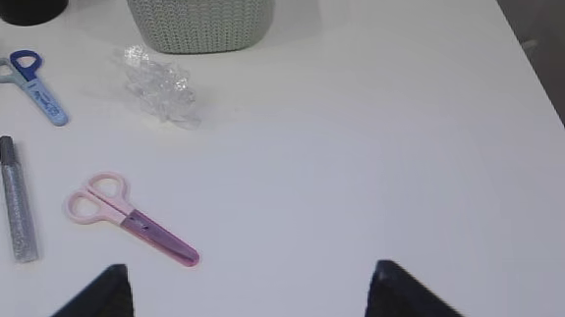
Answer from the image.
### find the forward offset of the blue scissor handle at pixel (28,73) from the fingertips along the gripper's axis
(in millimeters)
392 millimeters

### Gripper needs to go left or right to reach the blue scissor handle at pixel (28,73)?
left

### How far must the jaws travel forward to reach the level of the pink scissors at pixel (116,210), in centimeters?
24.5 centimeters

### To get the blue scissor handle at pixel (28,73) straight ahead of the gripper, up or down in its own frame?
down

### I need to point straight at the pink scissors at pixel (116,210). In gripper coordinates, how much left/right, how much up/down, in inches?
left by 4.0 inches, down by 4.5 inches

